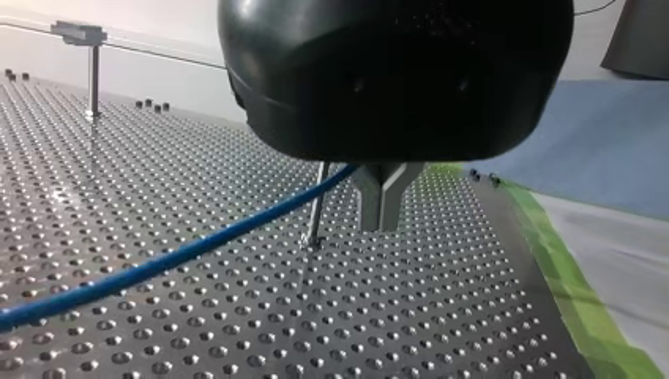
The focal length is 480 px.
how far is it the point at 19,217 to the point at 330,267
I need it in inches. 8.8 inches.
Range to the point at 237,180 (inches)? 19.7 inches.
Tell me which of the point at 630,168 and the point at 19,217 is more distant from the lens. The point at 630,168.
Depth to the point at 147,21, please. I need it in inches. 56.5 inches.
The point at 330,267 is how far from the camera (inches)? 14.1 inches.
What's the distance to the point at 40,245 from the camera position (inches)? 12.3 inches.
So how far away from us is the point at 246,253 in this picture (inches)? 13.9 inches.
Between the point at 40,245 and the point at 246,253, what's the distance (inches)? 5.2 inches.
